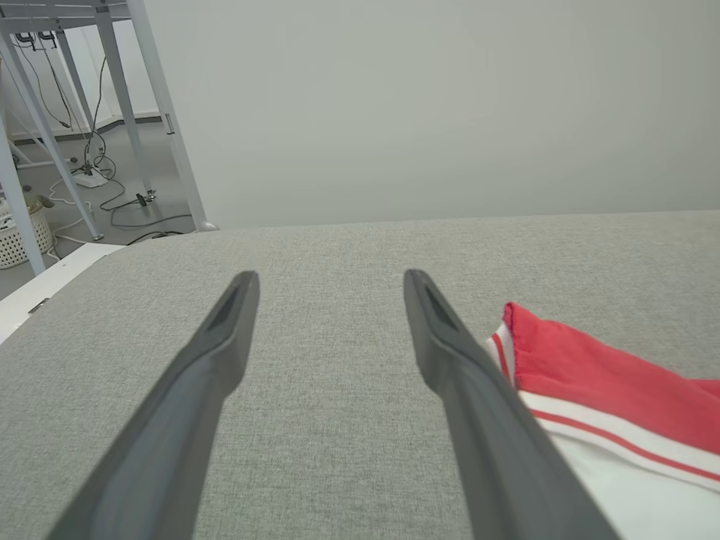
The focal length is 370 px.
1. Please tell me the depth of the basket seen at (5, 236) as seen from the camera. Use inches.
39.3 inches
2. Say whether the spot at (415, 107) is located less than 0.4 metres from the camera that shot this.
nope
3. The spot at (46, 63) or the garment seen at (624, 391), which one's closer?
the garment seen at (624, 391)
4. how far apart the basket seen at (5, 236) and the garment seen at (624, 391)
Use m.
1.496 metres
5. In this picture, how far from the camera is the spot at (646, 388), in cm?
21.9 centimetres
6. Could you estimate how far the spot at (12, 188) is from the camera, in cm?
78.2 centimetres
